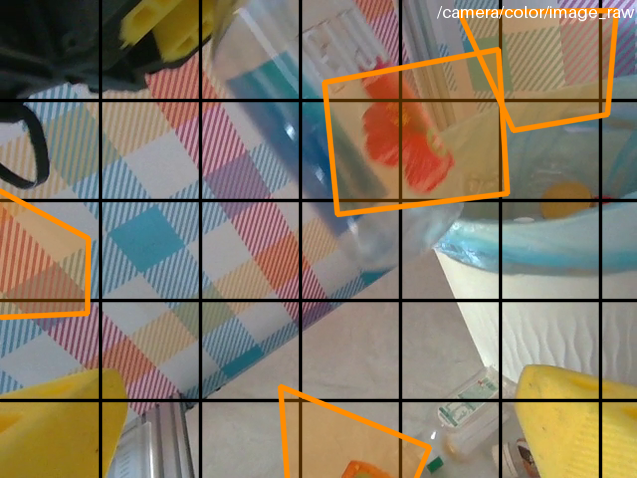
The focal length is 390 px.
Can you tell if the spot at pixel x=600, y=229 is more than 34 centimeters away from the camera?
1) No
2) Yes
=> 1
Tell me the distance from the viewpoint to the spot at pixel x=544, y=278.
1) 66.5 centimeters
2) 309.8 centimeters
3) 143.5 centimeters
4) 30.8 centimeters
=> 4
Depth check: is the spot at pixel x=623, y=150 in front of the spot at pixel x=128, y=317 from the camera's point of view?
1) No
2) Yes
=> 2
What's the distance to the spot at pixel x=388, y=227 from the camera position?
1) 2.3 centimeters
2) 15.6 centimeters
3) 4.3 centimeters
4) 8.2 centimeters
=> 2
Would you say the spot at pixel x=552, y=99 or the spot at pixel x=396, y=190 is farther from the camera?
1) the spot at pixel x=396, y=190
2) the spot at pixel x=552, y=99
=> 2
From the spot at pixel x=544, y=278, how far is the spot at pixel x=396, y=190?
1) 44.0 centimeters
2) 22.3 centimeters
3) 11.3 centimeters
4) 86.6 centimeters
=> 2
